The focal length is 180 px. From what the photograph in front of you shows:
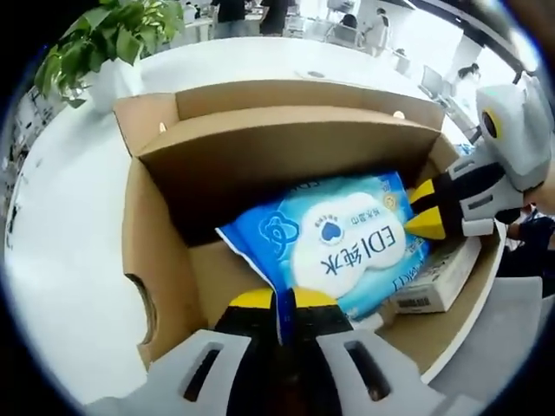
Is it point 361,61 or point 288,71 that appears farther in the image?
point 361,61

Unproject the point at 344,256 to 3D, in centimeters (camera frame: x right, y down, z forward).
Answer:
(4.4, 3.6, 12.5)

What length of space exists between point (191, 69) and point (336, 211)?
485mm

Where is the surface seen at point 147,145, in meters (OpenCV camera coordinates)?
(-0.085, -0.038, 0.086)

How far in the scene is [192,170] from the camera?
0.10 m

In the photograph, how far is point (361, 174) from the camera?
6.34 inches

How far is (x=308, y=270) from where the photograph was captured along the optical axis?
11.8 cm

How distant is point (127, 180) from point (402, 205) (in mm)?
216

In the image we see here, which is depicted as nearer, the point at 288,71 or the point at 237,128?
the point at 237,128

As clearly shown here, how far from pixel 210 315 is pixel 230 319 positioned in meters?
0.06

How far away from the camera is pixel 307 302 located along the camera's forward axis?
0.09 metres

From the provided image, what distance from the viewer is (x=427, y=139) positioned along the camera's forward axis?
15.0 centimetres

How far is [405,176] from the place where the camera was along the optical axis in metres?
0.20

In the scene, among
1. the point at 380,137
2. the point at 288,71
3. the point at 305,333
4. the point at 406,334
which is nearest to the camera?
the point at 305,333

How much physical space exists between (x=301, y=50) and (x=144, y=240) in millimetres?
726

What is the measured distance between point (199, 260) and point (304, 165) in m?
0.11

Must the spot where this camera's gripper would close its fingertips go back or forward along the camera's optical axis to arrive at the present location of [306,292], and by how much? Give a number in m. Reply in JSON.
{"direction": "back", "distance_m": 0.025}

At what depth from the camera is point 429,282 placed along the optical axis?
0.10m

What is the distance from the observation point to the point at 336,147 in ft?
0.41

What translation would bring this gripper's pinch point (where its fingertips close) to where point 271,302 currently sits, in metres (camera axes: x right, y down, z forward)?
(-0.004, 0.002, -0.033)

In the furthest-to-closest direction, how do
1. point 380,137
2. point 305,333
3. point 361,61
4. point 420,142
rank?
point 361,61 > point 420,142 > point 380,137 > point 305,333

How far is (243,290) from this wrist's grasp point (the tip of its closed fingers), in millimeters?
32

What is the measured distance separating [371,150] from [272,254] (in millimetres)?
116

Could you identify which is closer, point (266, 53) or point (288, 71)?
point (288, 71)

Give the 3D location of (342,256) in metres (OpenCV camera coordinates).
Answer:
(0.042, 0.037, 0.124)

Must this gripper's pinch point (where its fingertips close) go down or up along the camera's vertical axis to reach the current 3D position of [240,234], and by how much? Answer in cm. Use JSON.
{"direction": "up", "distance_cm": 3.2}

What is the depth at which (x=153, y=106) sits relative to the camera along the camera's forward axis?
10.6 cm
